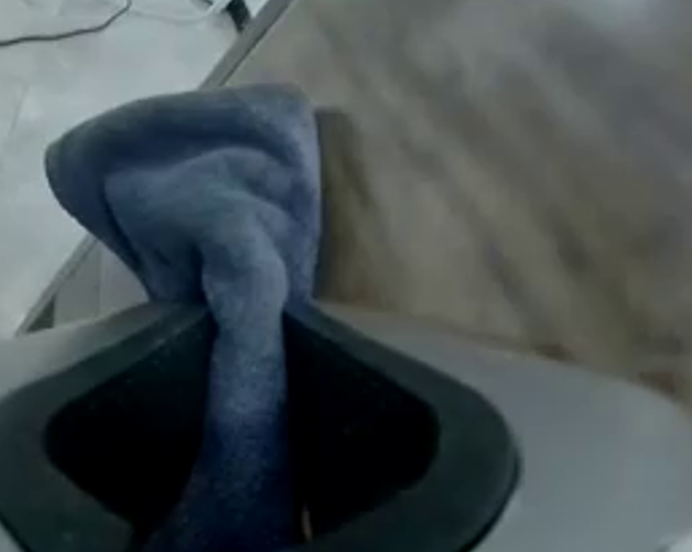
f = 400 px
<question>distance from camera to the blue cloth @ (208, 232) (cm)? Number only.</question>
<answer>10.2</answer>
<question>Give me the range from the camera to pixel (49, 249). Give it in cm. Number only.</question>
<answer>38.3</answer>
<question>which is deeper pixel (184, 162) or pixel (275, 41)</question>
<answer>pixel (275, 41)</answer>
